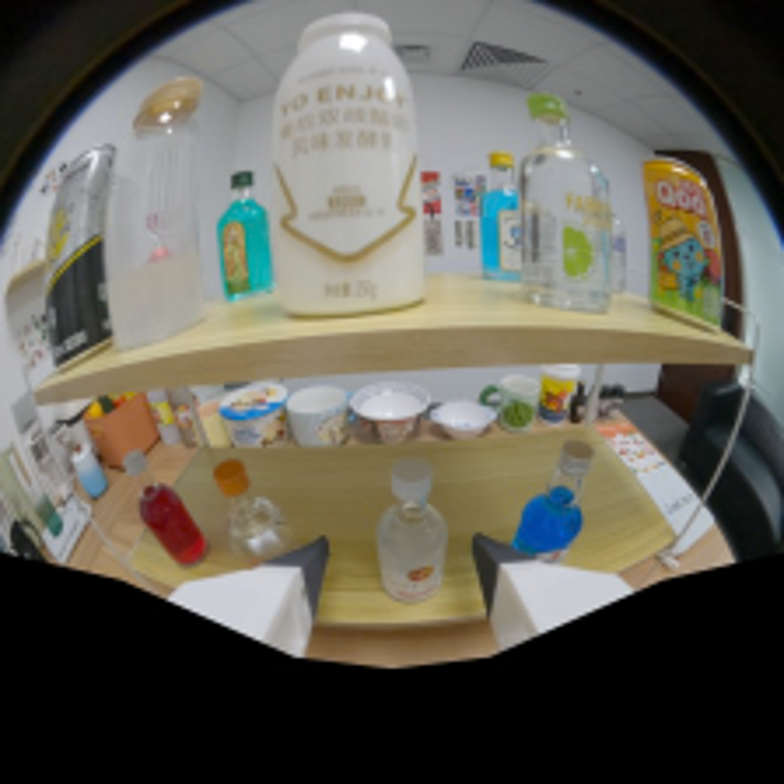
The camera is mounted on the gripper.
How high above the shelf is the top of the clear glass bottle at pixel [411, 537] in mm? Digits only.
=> 98
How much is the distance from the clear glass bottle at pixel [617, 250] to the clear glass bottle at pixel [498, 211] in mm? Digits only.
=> 96
